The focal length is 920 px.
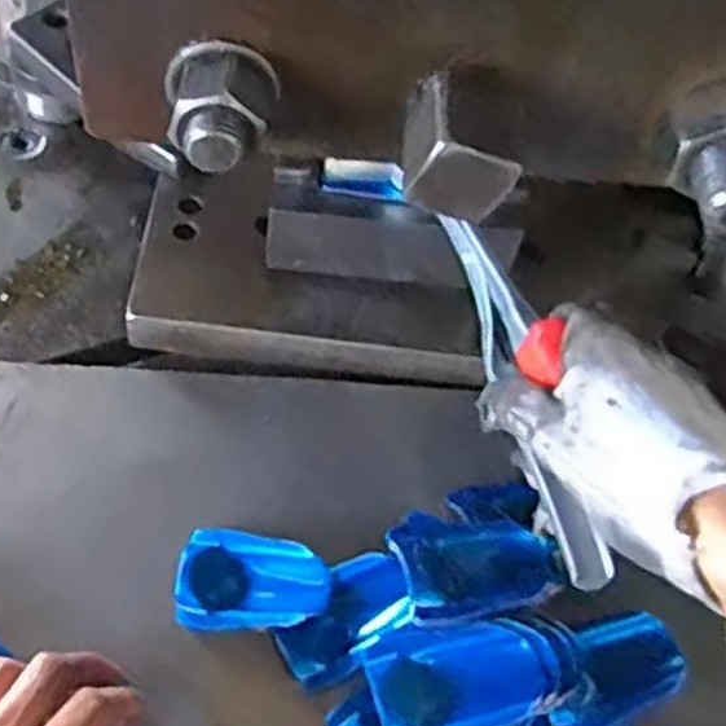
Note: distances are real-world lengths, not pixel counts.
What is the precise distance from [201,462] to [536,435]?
0.173 m

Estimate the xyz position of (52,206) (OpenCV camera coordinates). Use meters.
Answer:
(-0.190, -0.096, 0.536)

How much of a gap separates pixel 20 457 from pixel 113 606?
9.3 cm

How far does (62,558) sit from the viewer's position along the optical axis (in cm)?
40.5

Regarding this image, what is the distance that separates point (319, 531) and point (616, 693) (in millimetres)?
137

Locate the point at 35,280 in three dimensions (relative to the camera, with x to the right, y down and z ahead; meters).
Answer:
(-0.188, -0.048, 0.503)

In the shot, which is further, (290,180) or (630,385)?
(290,180)

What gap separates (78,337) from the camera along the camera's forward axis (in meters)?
0.486

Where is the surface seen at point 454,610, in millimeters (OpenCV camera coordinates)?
(34, 100, 397)

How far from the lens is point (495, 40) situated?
0.284 m

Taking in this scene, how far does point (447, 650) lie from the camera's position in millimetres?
389

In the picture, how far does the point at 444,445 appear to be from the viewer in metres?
0.473

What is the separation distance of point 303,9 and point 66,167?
33.0 centimetres

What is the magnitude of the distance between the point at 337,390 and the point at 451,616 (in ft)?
0.436

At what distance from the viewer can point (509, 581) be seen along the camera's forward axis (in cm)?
40.6

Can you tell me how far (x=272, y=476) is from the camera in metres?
0.449

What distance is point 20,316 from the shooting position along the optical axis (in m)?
0.487

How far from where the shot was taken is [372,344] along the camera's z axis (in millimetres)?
478

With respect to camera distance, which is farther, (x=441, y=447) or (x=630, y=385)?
(x=441, y=447)

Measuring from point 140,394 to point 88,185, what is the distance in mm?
164
